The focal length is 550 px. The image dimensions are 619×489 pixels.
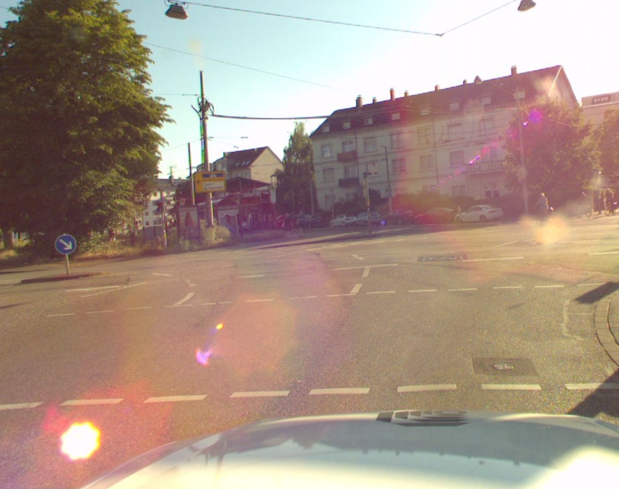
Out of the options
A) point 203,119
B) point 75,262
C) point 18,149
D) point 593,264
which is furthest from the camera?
point 18,149

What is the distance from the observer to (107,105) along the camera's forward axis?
112 ft

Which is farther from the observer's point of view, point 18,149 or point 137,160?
point 137,160

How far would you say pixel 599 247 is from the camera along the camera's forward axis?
1348 cm

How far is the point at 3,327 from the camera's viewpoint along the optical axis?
10158 millimetres

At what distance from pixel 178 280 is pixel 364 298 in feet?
22.0

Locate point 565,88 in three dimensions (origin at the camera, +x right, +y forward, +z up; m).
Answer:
(33.11, 65.13, 19.75)

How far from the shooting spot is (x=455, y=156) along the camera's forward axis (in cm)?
6769

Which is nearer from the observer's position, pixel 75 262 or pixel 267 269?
pixel 267 269

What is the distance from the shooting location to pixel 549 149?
144 ft

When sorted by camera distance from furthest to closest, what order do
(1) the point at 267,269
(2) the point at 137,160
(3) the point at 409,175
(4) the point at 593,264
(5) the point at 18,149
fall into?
(3) the point at 409,175, (2) the point at 137,160, (5) the point at 18,149, (1) the point at 267,269, (4) the point at 593,264

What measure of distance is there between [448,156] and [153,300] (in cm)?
6182

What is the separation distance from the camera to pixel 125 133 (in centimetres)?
3389

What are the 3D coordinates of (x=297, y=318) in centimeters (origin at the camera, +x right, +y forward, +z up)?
(-8, 785, -99)

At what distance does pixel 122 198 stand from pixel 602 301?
3099 centimetres

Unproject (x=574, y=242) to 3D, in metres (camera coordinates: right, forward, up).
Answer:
(7.77, 14.97, 0.01)

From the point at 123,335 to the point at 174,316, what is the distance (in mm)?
1220

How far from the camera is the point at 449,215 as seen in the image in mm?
46794

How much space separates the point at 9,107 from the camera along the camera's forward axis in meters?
30.1

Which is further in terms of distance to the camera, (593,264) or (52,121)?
(52,121)

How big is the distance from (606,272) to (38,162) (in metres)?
33.0

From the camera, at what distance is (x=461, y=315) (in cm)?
702

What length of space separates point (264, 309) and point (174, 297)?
113 inches
